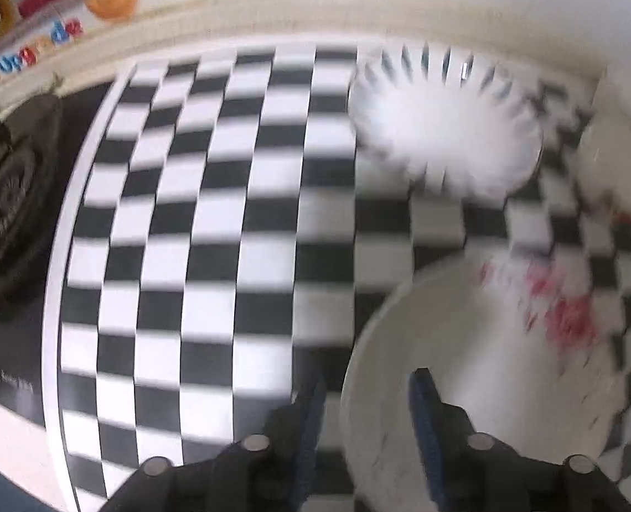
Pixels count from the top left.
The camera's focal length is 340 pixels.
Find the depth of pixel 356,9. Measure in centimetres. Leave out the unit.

33.0

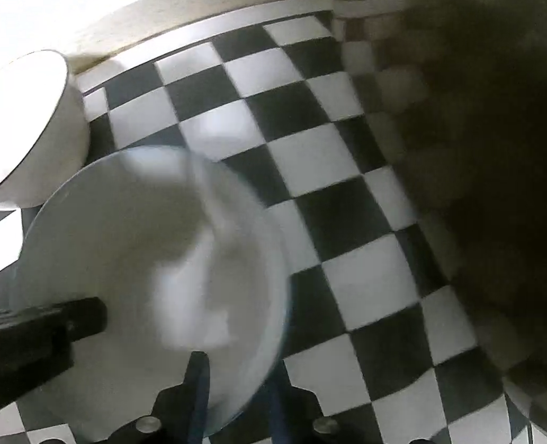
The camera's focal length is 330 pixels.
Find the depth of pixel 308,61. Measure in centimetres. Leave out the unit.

19.5

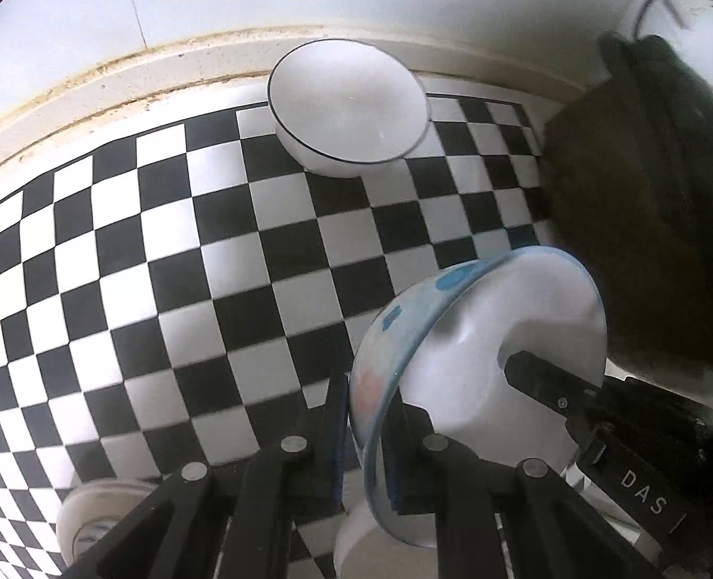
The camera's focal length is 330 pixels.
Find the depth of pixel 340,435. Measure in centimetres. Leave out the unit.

8.4

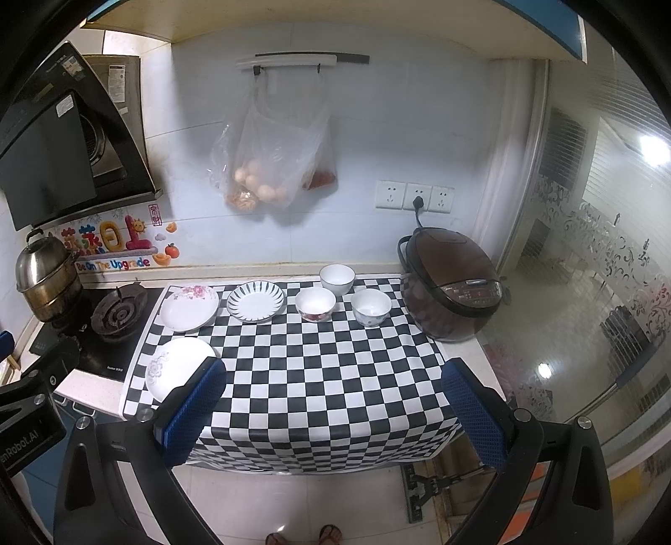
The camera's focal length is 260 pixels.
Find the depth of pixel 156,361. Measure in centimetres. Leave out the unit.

54.9

